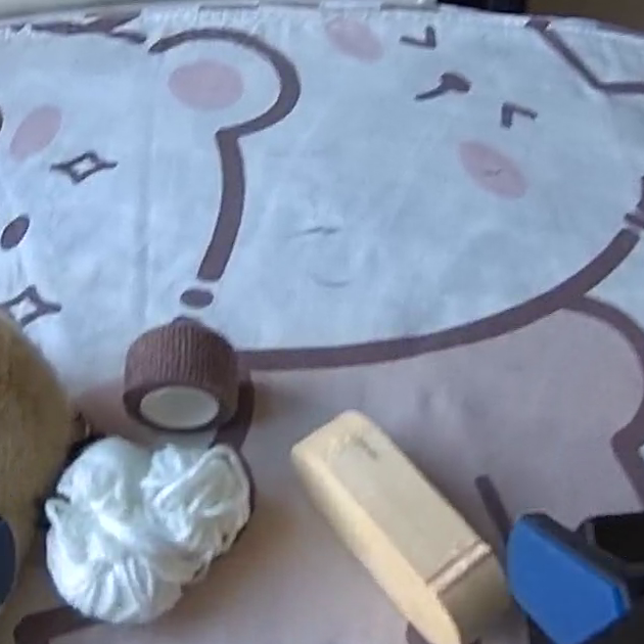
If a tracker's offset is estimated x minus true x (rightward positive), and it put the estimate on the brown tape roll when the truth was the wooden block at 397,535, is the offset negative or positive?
negative
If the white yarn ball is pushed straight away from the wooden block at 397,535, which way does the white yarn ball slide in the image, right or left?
left
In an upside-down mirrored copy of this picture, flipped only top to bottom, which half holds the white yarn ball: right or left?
left
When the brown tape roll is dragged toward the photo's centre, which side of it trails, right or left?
left
